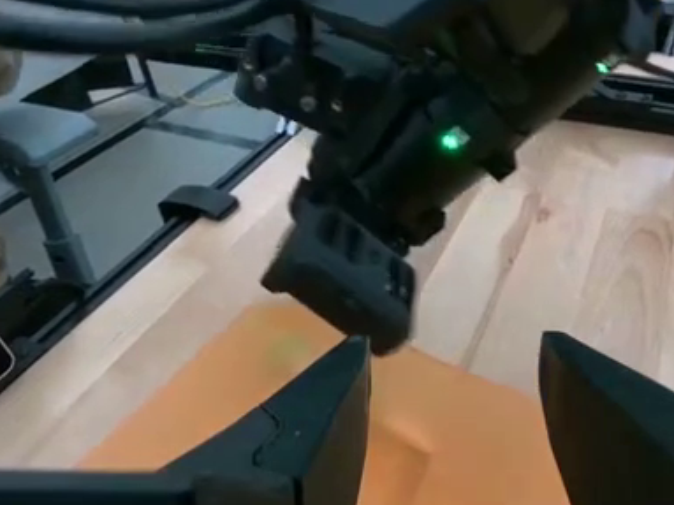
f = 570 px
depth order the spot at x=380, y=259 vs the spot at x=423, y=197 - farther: The spot at x=423, y=197.
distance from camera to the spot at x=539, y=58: 19.3 centimeters.
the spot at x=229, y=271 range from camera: 38.6 centimeters.
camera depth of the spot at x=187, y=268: 39.3 centimeters.
